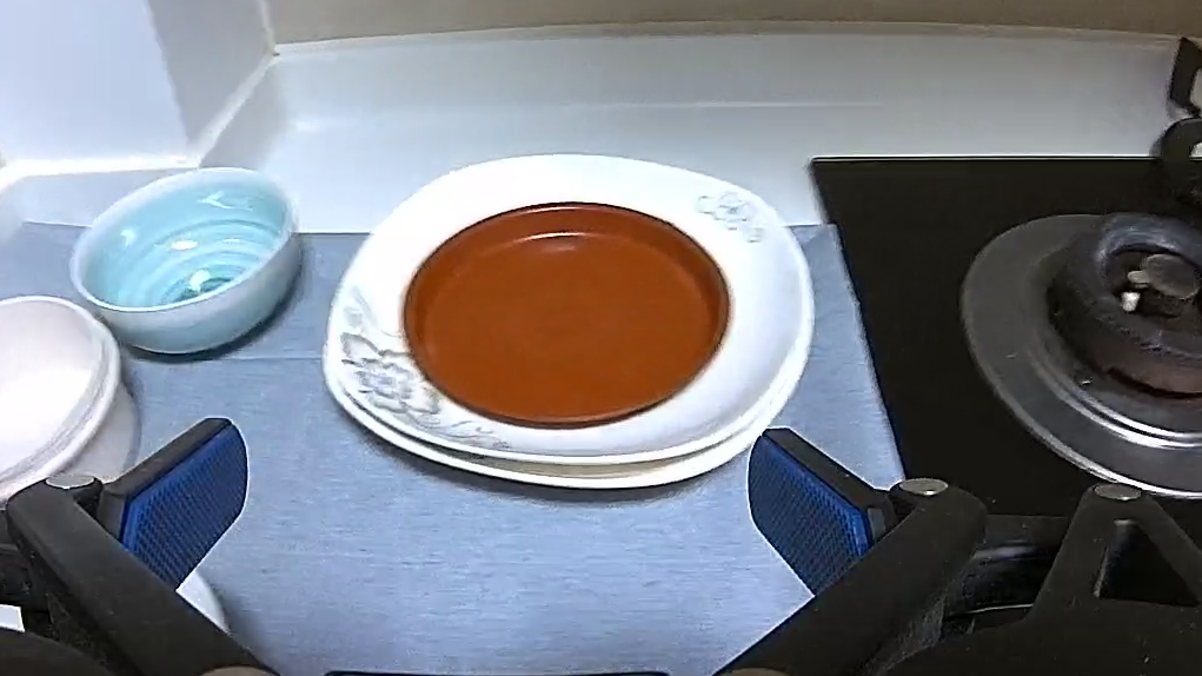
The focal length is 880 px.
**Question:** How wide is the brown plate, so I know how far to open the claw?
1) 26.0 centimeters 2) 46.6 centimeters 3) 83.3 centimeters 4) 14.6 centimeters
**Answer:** 4) 14.6 centimeters

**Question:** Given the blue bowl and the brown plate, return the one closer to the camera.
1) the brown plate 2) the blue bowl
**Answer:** 1) the brown plate

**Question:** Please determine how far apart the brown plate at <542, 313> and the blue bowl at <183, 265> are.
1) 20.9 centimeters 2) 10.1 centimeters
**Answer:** 1) 20.9 centimeters

